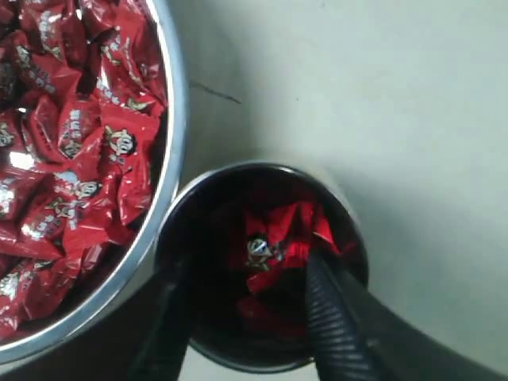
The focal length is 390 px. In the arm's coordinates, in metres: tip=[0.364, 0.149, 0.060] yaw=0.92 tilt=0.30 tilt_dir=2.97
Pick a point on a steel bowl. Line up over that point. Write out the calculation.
Steel bowl: pixel (37, 336)
Where the gripper would land: (255, 263)
Error right in the image ≈ -0.097 m
Error up in the image ≈ -0.046 m
Image right, in the arm's axes = (cos(yaw), sin(yaw)) = (cos(0.92), sin(0.92)) = (0.606, 0.796)
Image up, in the arm's axes = (-sin(yaw), cos(yaw)) = (-0.796, 0.606)
Move = error right × image right + error up × image up = -0.097 × (0.606, 0.796) + (-0.046) × (-0.796, 0.606) = (-0.022, -0.105) m
Target = tip + move = (0.364, 0.149) + (-0.022, -0.105) = (0.342, 0.044) m
Distance to move = √((-0.022)² + (-0.105)²) = 0.107 m
Lined up before the move (within 0.02 m)? 0.107 ≥ 0.02, so no
